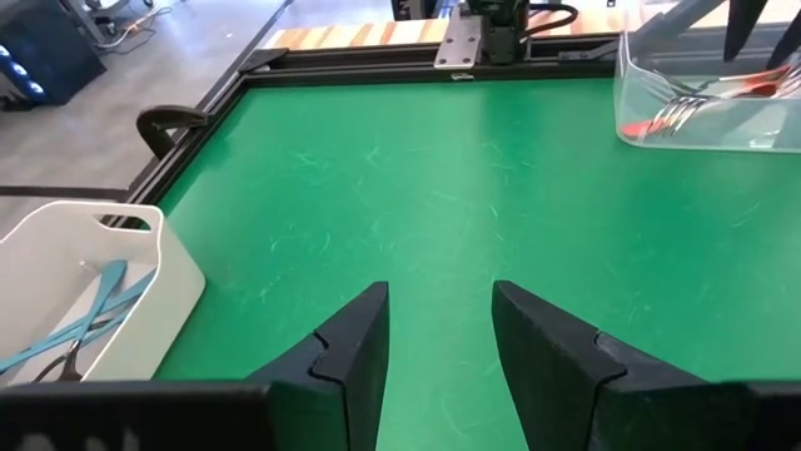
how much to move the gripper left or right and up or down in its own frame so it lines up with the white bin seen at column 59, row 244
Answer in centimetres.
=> Left by 31.9 cm, down by 7.9 cm.
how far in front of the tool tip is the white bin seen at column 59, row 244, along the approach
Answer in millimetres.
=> About 234 mm.
